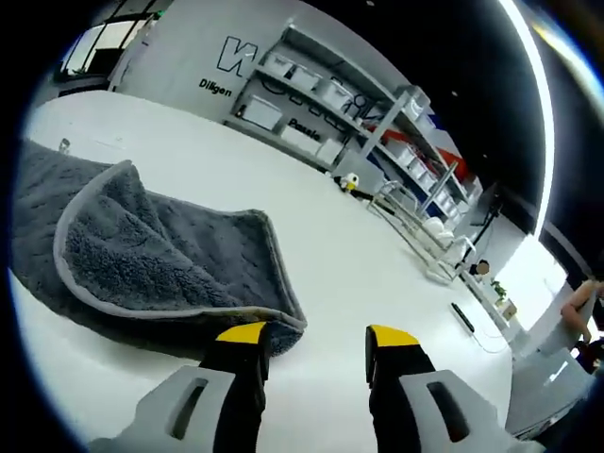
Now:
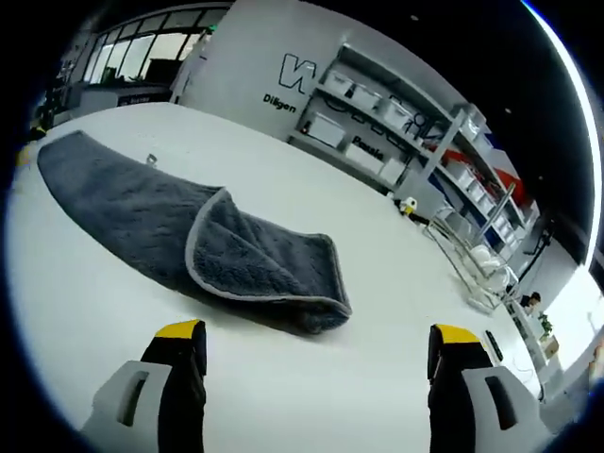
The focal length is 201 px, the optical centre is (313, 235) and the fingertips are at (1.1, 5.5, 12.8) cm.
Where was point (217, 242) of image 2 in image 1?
[104, 220]
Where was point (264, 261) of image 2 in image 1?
[170, 254]
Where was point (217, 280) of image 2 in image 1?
[94, 280]
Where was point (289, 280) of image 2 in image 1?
[207, 286]
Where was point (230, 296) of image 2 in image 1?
[114, 311]
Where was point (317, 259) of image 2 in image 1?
[249, 244]
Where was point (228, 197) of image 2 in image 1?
[134, 173]
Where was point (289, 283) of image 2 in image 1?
[208, 290]
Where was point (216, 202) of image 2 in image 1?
[116, 174]
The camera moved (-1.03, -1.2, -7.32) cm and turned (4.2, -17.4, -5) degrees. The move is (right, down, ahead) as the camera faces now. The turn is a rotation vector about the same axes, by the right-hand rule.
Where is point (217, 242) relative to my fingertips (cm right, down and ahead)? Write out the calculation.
Match in image 1: (104, 220)
Lens distortion: too large to triangulate
Estimated depth ≈ 17.4 cm
Right of the camera ≈ -9.1 cm
Down from the camera ≈ 0.6 cm
From the fingertips = (right, down, depth) - fingertips = (-9.1, 0.6, 17.4) - (1.1, 5.5, 12.8) = (-10.2, -4.9, 4.6) cm
If I closed now, would that point be between the fingertips? no
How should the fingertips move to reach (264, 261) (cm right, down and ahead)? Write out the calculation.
Match in image 1: (170, 254)
Lens distortion: too large to triangulate
Estimated depth ≈ 18.2 cm
Right of the camera ≈ -4.5 cm
Down from the camera ≈ 2.5 cm
From the fingertips = (right, down, depth) - fingertips = (-4.5, 2.5, 18.2) - (1.1, 5.5, 12.8) = (-5.6, -3.0, 5.4) cm
If I closed now, would that point be between the fingertips? no
